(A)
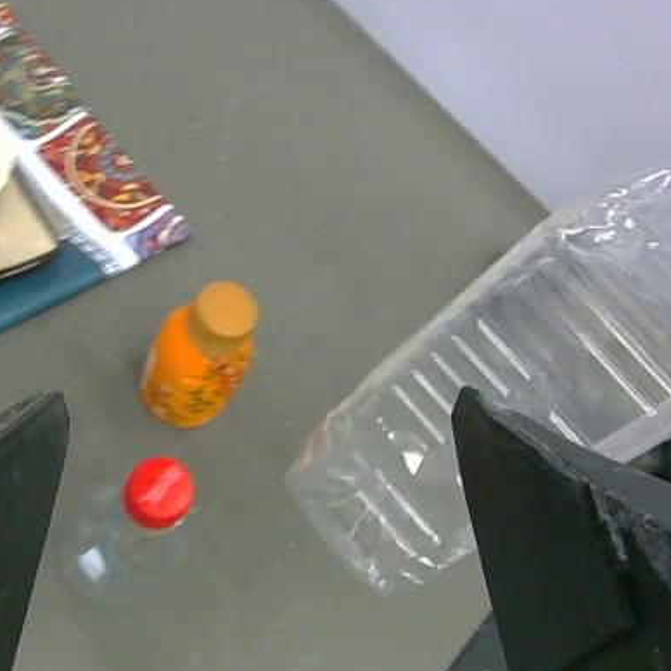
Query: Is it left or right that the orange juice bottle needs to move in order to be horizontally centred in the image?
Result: Right.
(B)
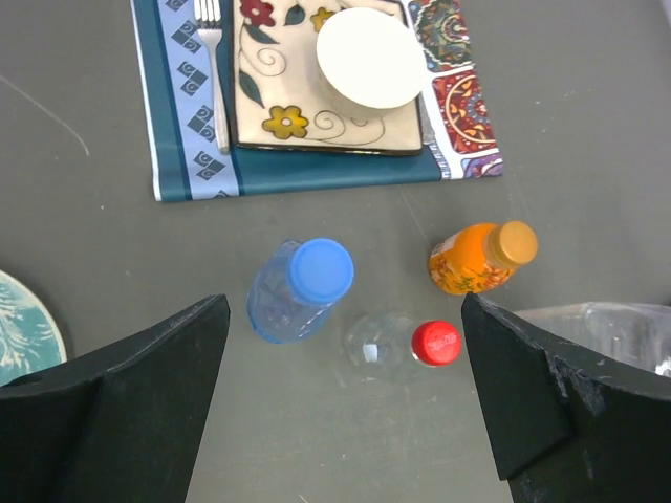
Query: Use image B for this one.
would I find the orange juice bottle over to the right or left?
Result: Right.
